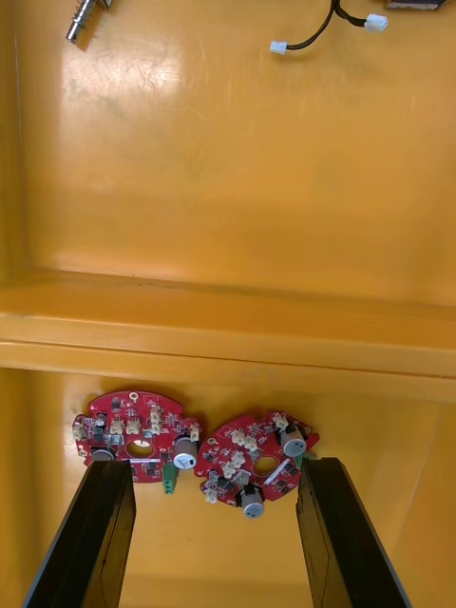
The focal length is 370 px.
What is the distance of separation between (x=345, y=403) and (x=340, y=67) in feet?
0.71

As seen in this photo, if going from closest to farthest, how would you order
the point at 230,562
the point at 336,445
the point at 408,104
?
the point at 408,104, the point at 336,445, the point at 230,562

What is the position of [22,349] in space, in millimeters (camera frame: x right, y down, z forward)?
(-98, 27, 186)

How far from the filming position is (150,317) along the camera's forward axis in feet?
0.63

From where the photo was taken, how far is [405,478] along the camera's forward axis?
0.29 meters

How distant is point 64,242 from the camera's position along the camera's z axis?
9.25 inches

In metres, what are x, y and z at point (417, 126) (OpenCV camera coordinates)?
(0.116, -0.098, 0.216)

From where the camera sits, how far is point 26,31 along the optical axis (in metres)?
0.20

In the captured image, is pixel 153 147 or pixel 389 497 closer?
pixel 153 147

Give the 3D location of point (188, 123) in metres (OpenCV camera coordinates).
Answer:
(-0.018, -0.099, 0.215)

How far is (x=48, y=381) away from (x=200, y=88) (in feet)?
0.71

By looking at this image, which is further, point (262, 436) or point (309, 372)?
point (262, 436)

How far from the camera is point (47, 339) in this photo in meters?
0.18

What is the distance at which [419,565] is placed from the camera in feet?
0.95

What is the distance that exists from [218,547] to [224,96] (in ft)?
1.12

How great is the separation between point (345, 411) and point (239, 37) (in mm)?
250

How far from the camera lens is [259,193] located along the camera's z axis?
227 mm

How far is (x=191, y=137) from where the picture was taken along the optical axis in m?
0.22

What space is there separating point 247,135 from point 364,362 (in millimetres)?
142

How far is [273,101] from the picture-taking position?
0.21 meters

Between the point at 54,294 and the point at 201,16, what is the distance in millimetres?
171

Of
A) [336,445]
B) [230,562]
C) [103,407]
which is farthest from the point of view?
[230,562]
